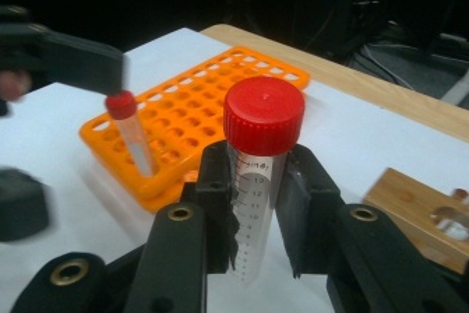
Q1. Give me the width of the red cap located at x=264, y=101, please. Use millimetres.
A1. 17 millimetres.

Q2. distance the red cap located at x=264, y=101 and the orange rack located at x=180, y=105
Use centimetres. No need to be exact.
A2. 27 centimetres.

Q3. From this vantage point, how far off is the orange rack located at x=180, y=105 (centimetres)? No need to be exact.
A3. 33 centimetres.

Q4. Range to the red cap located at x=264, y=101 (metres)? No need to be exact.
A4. 0.06 metres.

